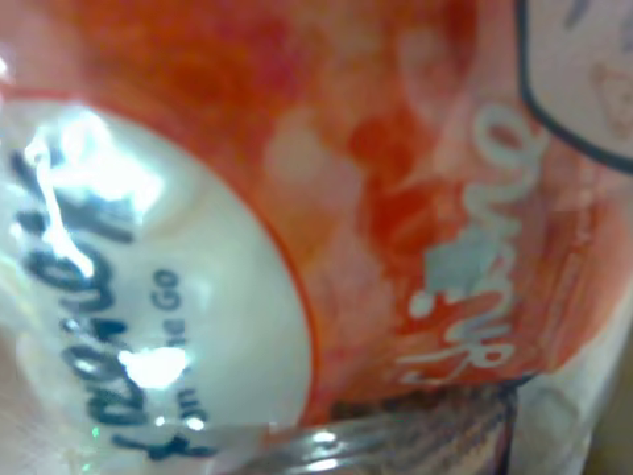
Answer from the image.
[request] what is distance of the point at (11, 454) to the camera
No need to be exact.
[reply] The depth is 6 inches.
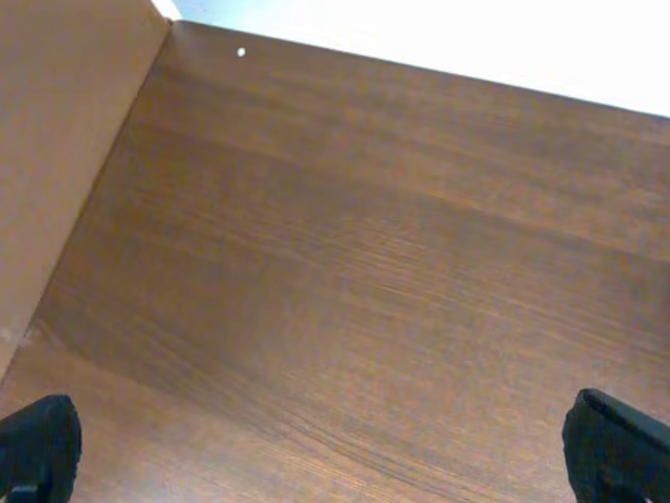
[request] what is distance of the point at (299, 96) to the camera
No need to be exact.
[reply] The depth is 22 inches.
